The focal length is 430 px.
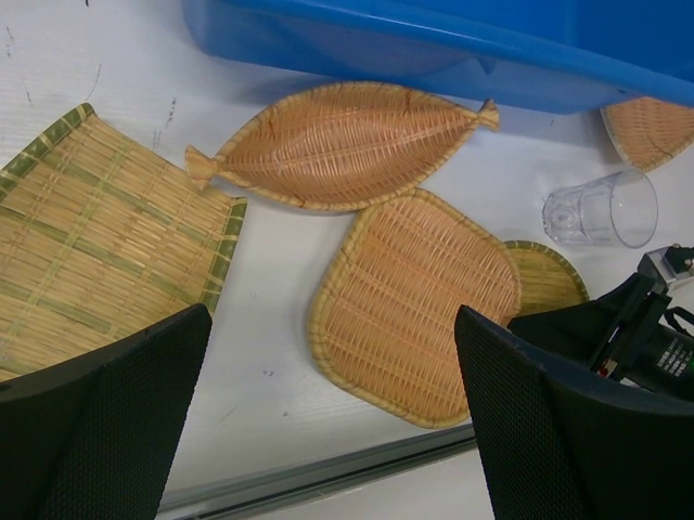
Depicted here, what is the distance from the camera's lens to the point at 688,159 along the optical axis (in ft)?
2.109

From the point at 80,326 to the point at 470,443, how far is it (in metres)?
0.383

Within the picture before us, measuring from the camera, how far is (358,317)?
38.4cm

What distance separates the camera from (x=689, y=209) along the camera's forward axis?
64.3 centimetres

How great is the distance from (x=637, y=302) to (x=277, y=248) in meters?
0.315

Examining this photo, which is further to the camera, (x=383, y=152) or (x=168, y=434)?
(x=383, y=152)

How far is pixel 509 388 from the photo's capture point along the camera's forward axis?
97mm

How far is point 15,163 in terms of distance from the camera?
25.8 cm

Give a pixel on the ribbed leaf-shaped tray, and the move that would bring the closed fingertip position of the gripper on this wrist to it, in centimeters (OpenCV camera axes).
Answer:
(342,145), offset (0.2, -12.3, 23.3)

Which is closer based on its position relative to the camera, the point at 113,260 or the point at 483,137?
the point at 113,260

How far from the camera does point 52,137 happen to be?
267 mm

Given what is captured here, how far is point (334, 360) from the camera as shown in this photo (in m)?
0.368

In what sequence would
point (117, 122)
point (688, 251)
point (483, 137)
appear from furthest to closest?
point (483, 137) → point (688, 251) → point (117, 122)

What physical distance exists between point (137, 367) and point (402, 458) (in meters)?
0.374

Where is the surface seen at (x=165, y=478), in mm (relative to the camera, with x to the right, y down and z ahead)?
(-50, 59, 115)

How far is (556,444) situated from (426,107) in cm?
36.7

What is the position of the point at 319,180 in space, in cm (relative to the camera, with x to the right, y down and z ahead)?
(-2.4, -7.2, 36.9)

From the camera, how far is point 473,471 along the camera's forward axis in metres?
0.450
